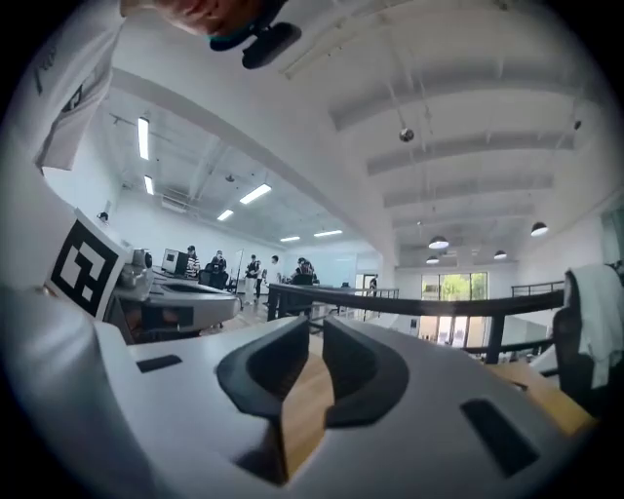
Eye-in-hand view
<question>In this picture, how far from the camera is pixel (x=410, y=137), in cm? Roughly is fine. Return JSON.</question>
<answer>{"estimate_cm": 141}</answer>
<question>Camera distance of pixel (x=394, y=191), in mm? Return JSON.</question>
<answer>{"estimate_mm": 3798}</answer>
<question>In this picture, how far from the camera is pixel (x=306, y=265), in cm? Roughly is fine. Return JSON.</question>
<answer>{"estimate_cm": 350}</answer>
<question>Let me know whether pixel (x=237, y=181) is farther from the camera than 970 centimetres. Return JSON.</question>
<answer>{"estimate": false}</answer>
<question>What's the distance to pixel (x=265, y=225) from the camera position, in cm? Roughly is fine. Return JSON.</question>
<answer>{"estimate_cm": 635}</answer>
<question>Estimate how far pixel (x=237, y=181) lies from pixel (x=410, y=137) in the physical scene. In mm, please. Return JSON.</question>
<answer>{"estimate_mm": 4382}</answer>
